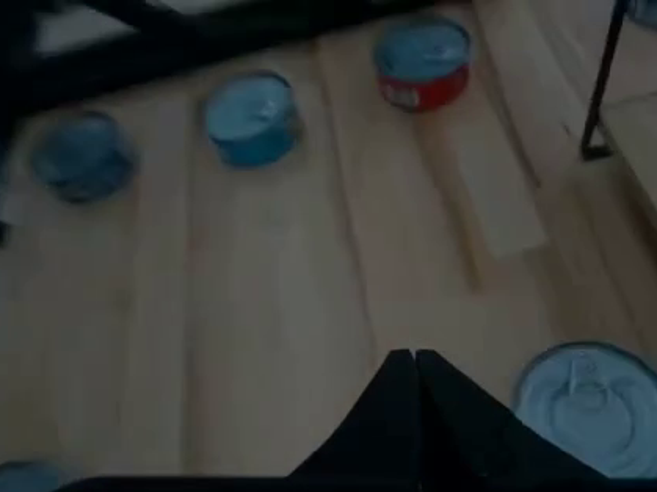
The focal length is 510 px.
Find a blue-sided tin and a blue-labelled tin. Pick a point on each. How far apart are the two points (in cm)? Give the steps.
Blue-sided tin: pixel (82, 155), depth ≈ 45.3 cm
Blue-labelled tin: pixel (253, 123), depth ≈ 43.1 cm
Gap in the image plane ≈ 15.9 cm
Depth gap = 45.3 - 43.1 = 2.2 cm
Total distance = √(gap in the image plane² + depth gap²) = √(15.9² + 2.2²) = 16.1 cm
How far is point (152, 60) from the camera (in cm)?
52.8
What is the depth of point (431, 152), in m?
0.42
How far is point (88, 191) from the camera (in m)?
0.45
